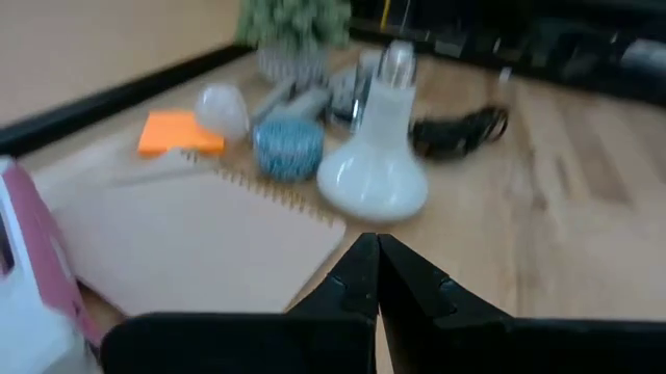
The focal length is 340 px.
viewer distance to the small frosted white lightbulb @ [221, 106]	31 centimetres.
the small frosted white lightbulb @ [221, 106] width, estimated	5 centimetres.
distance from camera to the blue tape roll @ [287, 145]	28 centimetres.
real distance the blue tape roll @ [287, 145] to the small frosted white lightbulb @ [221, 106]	8 centimetres.
